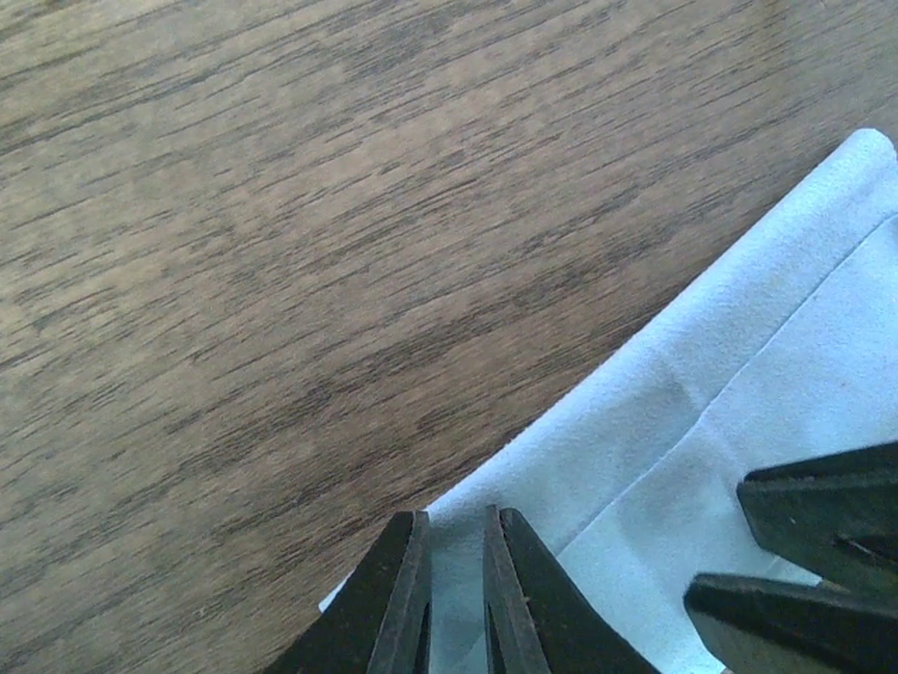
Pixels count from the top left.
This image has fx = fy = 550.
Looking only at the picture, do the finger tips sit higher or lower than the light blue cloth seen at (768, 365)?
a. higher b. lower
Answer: b
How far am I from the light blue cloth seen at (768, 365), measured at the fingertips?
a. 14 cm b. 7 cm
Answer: b
